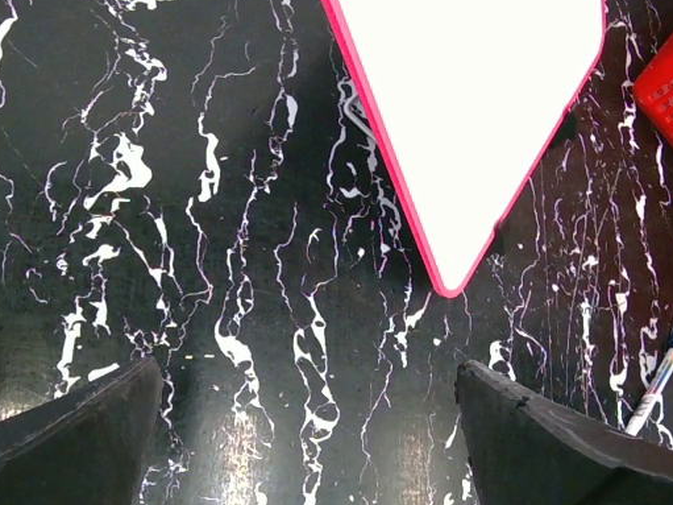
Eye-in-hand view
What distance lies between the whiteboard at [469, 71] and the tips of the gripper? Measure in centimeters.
About 26.5cm.

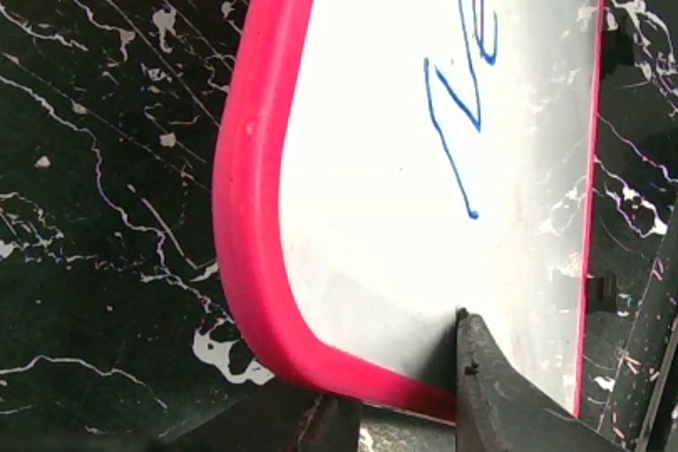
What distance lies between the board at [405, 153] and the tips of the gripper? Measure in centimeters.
About 5.0cm.

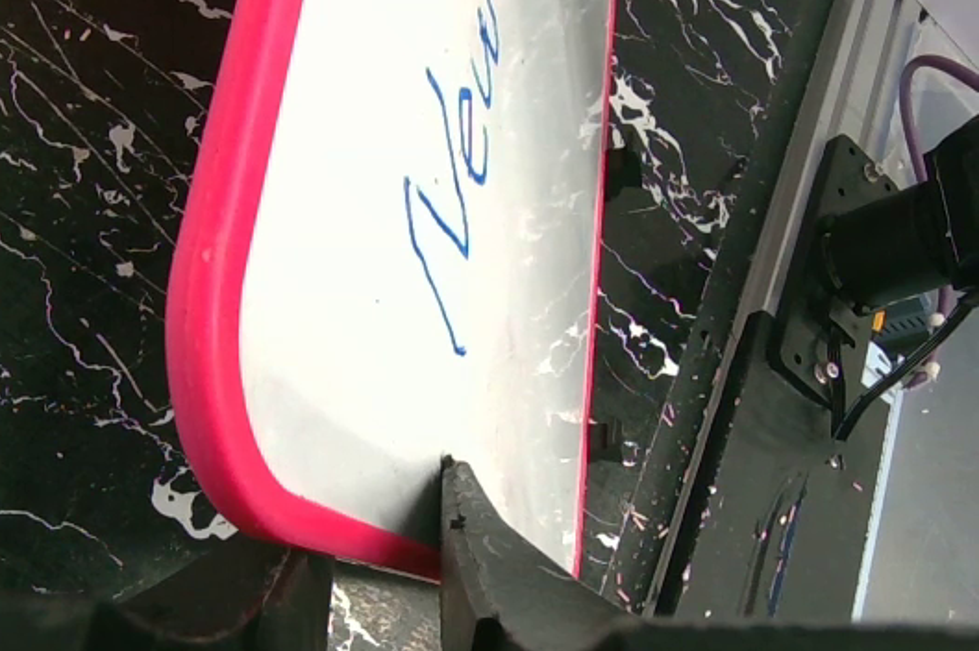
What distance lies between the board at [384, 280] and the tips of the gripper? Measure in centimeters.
About 5.1cm.

